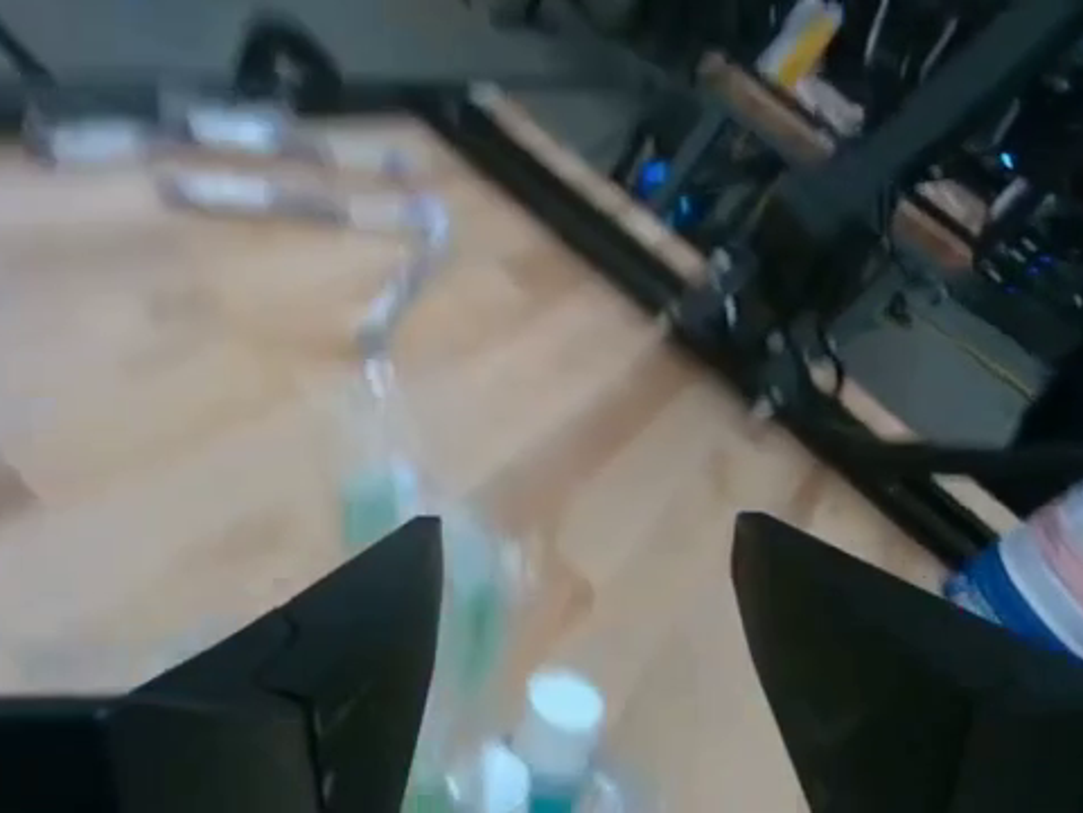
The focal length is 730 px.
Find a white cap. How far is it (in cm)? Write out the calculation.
Pixel: (558, 735)
Edges: (524, 715), (598, 735)
Size in pixels = √((598 − 524)² + (735 − 715)²) = 77 px
Real size ≈ 2.2 cm
Distance from the camera = focal length × real size ÷ size in pixels = 730 × 2.2 ÷ 77 = 20.9 cm
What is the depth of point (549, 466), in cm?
42.9
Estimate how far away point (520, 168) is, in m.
0.68
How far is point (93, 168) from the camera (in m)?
0.41
